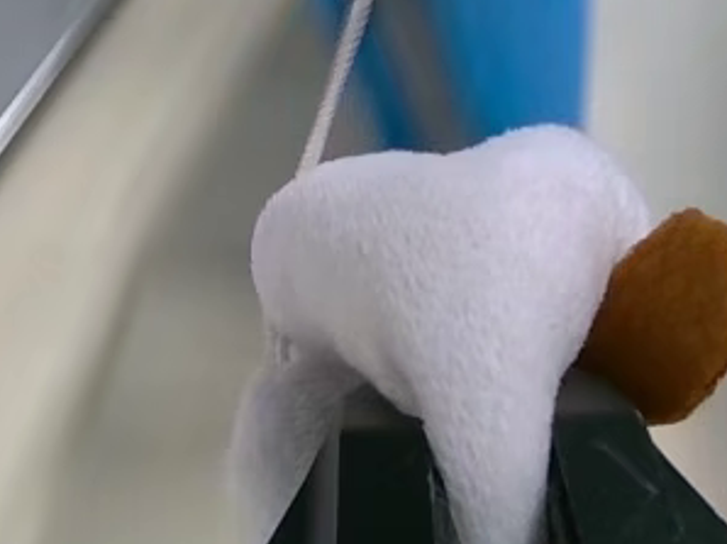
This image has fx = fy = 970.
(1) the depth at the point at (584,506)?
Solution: approximately 6.5 centimeters
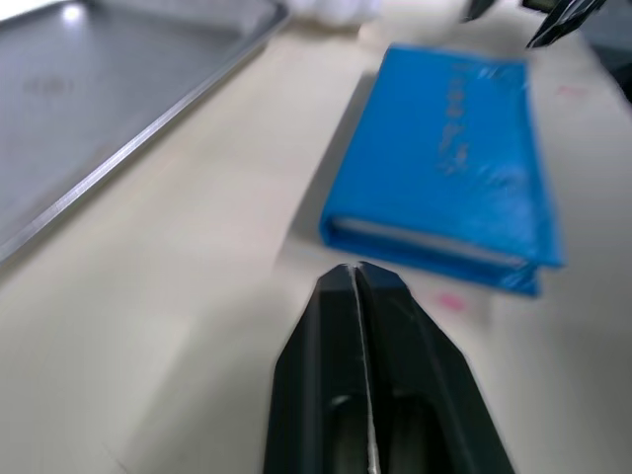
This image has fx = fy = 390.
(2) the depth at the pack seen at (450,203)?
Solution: approximately 14.8 centimeters
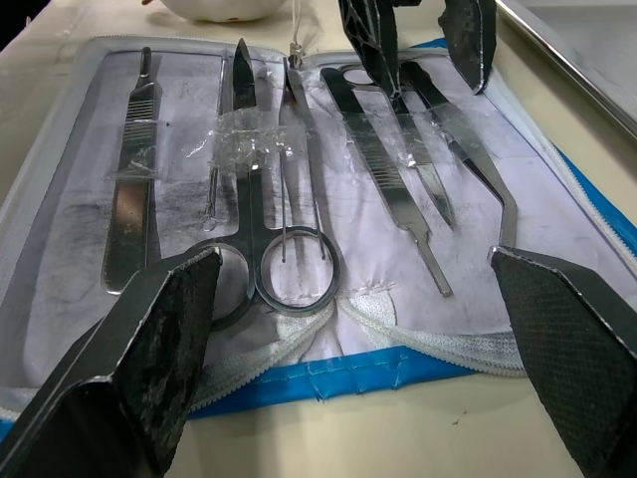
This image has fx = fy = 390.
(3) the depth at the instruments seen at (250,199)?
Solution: approximately 11.9 centimeters
